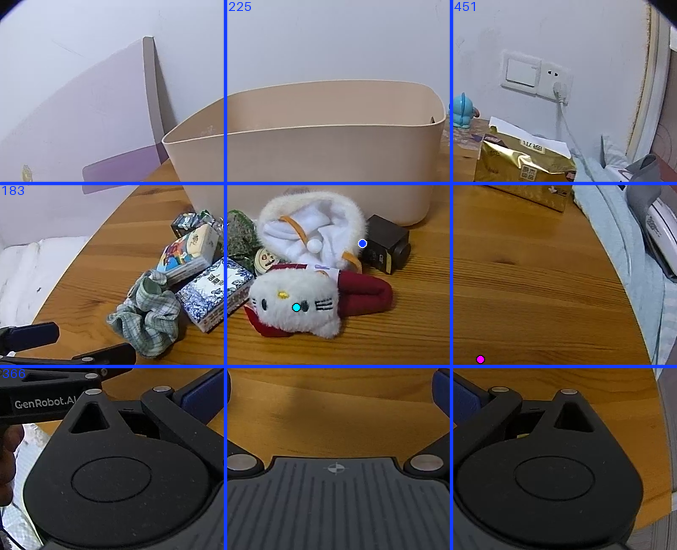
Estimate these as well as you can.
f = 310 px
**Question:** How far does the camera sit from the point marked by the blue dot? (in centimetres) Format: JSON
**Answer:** {"estimate_cm": 25.1}

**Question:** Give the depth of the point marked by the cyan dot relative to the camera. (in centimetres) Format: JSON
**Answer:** {"estimate_cm": 21.9}

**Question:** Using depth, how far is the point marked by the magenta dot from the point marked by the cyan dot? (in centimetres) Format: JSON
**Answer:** {"estimate_cm": 14.3}

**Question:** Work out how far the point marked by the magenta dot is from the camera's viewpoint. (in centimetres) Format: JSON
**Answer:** {"estimate_cm": 21.9}

